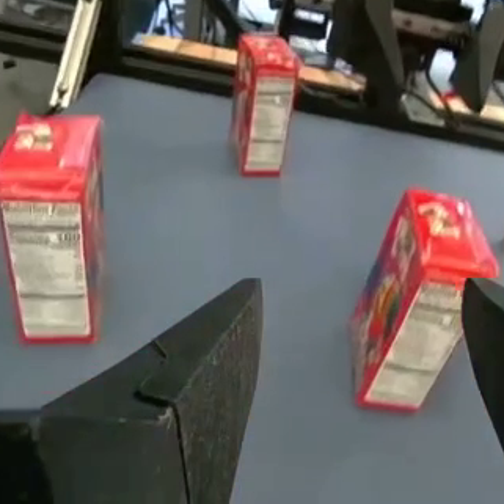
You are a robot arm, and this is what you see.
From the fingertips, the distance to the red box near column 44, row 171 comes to 0.209 m.
